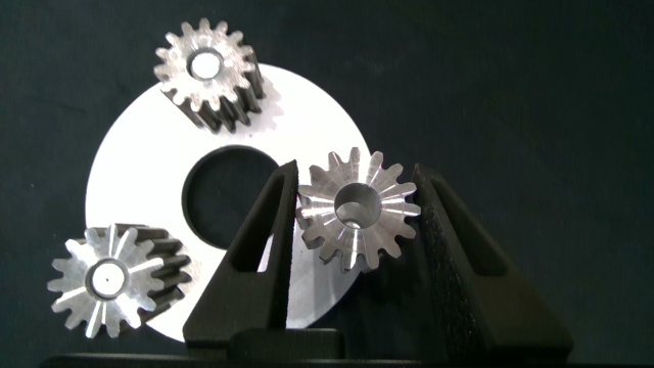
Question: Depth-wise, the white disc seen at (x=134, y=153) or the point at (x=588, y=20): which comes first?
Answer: the white disc seen at (x=134, y=153)

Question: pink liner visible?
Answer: no

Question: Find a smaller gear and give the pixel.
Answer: (x=356, y=208)

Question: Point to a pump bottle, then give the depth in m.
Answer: I don't see the pump bottle anywhere in the frame.

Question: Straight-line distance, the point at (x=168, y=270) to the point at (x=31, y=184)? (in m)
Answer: 0.09 metres

